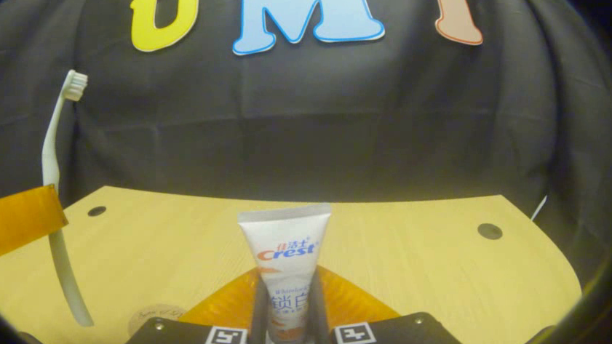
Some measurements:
Input: Which object, the spot at (419, 244) or the spot at (372, 113), has more distance to the camera?
Output: the spot at (372, 113)
Input: What's the distance to the spot at (239, 62) from the camera position (millimeters)?
Output: 447 millimetres
Input: What's the range from the camera to the spot at (228, 182) (millimeters)?
Output: 551 millimetres
Input: Camera distance of the spot at (147, 185) (millimeters)?
Output: 583 millimetres
